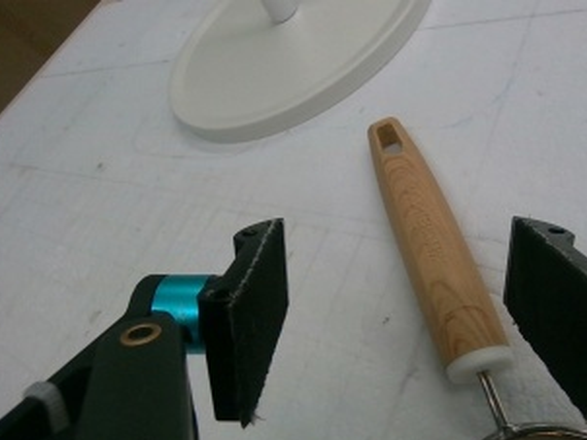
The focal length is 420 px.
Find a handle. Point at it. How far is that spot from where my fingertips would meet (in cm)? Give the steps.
Where the fingertips would meet: pixel (387, 257), depth ~ 11.2 cm
Handle: pixel (449, 287), depth ~ 13.6 cm
Ahead = object depth - fingertip depth = 13.6 - 11.2 = 2.4 cm
Right of the fingertips ~ 2.2 cm
Down from the fingertips ~ 1.1 cm
Total distance = sqrt(ahead**2 + right**2 + down**2) = sqrt(2.4**2 + 2.2**2 + 1.1**2) = 3.4 cm
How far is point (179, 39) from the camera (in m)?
0.390
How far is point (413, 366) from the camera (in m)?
0.145
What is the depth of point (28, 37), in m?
1.639
